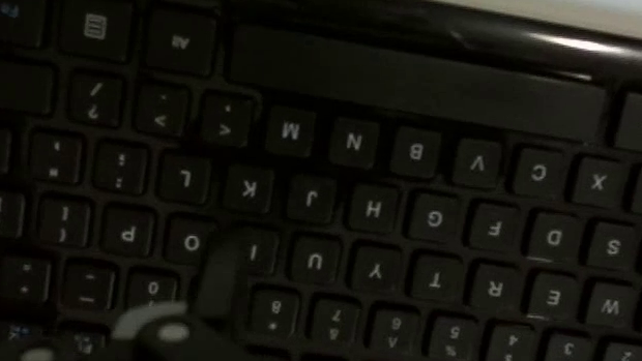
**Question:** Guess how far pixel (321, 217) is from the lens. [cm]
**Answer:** 22.8

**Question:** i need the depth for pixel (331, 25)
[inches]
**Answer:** 8.6

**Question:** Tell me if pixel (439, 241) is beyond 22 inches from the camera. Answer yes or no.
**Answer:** No

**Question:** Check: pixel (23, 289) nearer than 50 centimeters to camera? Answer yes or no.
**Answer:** Yes

